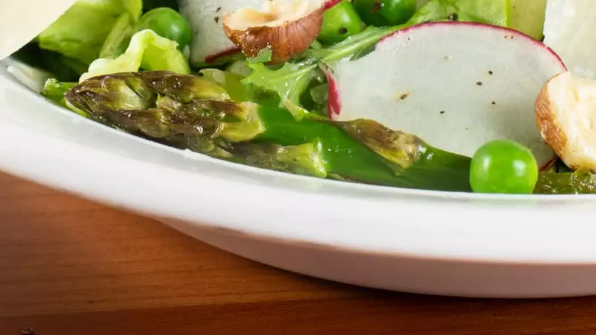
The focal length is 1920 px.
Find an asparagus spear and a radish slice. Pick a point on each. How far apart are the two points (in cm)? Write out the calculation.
Asparagus spear: at (265, 132), depth ≈ 29.3 cm
Radish slice: at (448, 85), depth ≈ 30.2 cm
Offset across the image ≈ 2.9 cm
Depth offset = 30.2 - 29.3 = 0.9 cm
Straight-line distance = √(offset across the image² + depth offset²) = √(2.9² + 0.9²) = 3.0 cm
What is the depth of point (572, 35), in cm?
30.6
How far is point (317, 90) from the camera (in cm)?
30.8
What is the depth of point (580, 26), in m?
0.306
